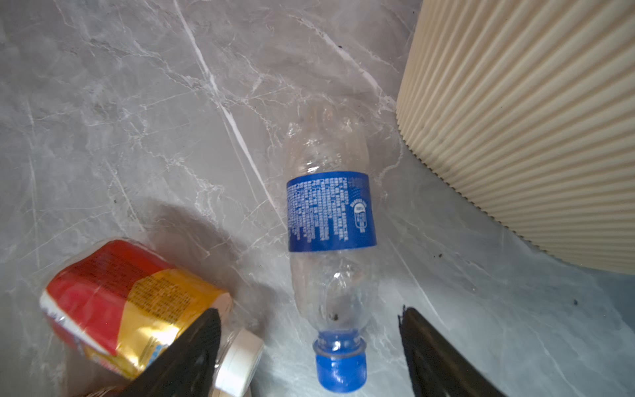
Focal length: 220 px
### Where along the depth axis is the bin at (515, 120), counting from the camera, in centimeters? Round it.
~9 centimeters

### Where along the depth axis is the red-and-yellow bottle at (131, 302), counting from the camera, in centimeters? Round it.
~13 centimeters

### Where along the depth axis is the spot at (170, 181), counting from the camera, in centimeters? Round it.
~21 centimeters

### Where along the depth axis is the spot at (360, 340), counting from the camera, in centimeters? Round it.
~13 centimeters

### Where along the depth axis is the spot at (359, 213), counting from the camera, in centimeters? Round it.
~13 centimeters

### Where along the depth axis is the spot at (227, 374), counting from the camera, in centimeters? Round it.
~13 centimeters

